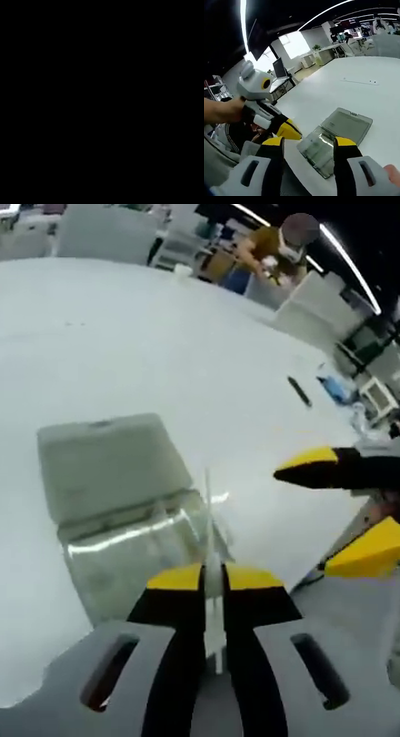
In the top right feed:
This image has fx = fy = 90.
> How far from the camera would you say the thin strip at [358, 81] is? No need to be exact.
That's 46 cm.
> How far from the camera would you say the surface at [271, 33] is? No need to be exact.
That's 330 cm.
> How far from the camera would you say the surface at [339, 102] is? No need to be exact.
That's 41 cm.
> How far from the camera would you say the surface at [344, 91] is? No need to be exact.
That's 46 cm.
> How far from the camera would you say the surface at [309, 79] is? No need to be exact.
That's 90 cm.
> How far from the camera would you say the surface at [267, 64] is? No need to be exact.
That's 393 cm.
